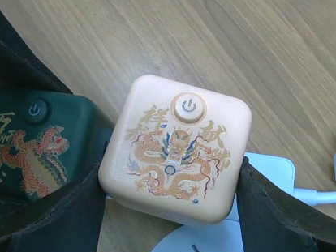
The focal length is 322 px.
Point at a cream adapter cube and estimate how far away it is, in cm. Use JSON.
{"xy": [178, 144], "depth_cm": 13.2}
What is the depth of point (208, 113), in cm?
13.6
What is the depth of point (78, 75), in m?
0.258
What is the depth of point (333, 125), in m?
0.236
